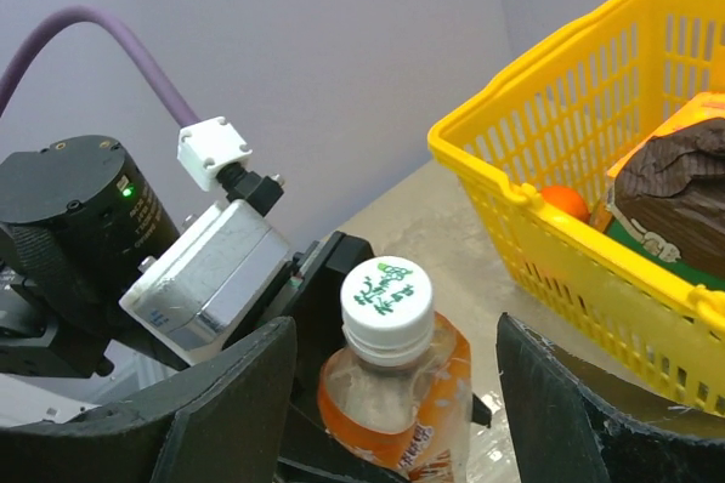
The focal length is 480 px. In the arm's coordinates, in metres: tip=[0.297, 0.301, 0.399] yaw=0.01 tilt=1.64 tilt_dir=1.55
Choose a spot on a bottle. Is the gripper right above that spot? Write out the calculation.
Bottle: pixel (395, 391)
Where the gripper would land: (393, 325)
Error right in the picture ≈ -0.011 m
Error up in the picture ≈ -0.004 m
Picture right, in the arm's axes = (cos(yaw), sin(yaw)) = (cos(0.01), sin(0.01)) = (1.000, 0.010)
Picture up, in the arm's axes = (-sin(yaw), cos(yaw)) = (-0.010, 1.000)
Move = error right × picture right + error up × picture up = -0.011 × (1.000, 0.010) + (-0.004) × (-0.010, 1.000) = (-0.011, -0.004) m
Goal = tip + move = (0.297, 0.301) + (-0.011, -0.004) = (0.286, 0.297) m
Length of the move = √((-0.011)² + (-0.004)²) = 0.012 m
Lined up (within 0.02 m)? 0.012 < 0.02, so yes
